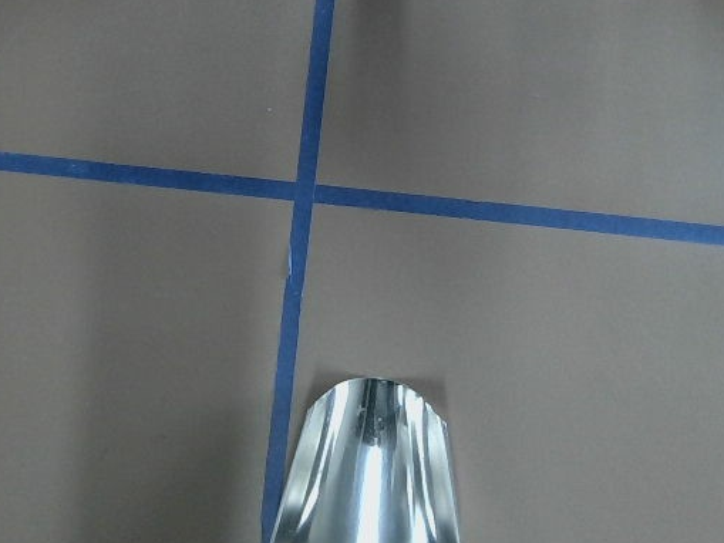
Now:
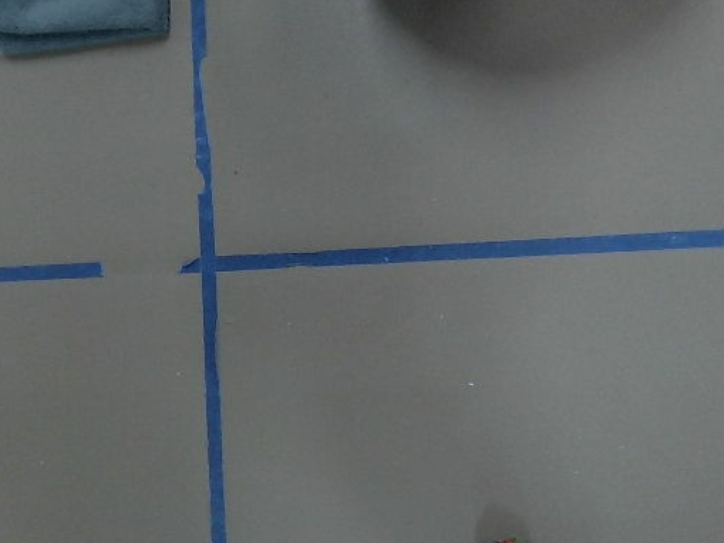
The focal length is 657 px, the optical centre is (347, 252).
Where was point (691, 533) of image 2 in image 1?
[47, 476]
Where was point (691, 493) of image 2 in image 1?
[52, 435]
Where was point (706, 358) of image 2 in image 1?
[86, 298]
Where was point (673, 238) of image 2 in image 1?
[71, 166]
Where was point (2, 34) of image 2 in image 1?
out of view
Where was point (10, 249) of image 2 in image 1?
out of view
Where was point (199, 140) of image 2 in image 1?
out of view
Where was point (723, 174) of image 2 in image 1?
[131, 106]
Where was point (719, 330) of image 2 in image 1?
[103, 270]
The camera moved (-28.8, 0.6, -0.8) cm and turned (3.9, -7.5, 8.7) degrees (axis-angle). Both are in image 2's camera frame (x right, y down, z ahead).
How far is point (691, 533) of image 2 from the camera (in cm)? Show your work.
In image 1: (47, 476)
Lens distortion: small
Corrected for the turn = (47, 476) rotated by (-3.9, 7.5, -8.7) degrees = (178, 551)
Shift in x = 178 − 691 = -513 px
Pixels from centre = 178 − 347 = -169 px
Depth = (focal length × move right − pixels from centre × move ahead) ÷ shift = (657 × (-28.8) − (-169) × (-0.8)) ÷ (-513) = (-18921.6 − 135.2) ÷ (-513) = -19056.8 ÷ (-513) = 37.1 cm
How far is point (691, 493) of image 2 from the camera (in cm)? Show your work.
In image 1: (52, 435)
Lens distortion: small
Corrected for the turn = (52, 435) rotated by (-3.9, 7.5, -8.7) degrees = (177, 510)
Shift in x = 177 − 691 = -514 px
Pixels from centre = 177 − 347 = -170 px
Depth = (focal length × move right − pixels from centre × move ahead) ÷ shift = (657 × (-28.8) − (-170) × (-0.8)) ÷ (-514) = (-18921.6 − 136) ÷ (-514) = -19057.6 ÷ (-514) = 37.1 cm
